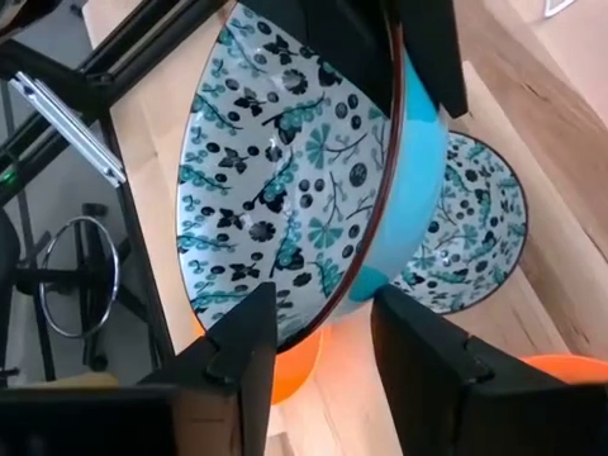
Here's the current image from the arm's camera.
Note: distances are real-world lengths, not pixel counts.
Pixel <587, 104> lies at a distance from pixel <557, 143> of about 3.1 centimetres.
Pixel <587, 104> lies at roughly 28.2 centimetres from the camera.
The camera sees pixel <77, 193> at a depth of 191.8 centimetres.
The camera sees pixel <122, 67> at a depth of 49.3 centimetres.
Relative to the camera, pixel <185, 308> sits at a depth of 41.4 centimetres.
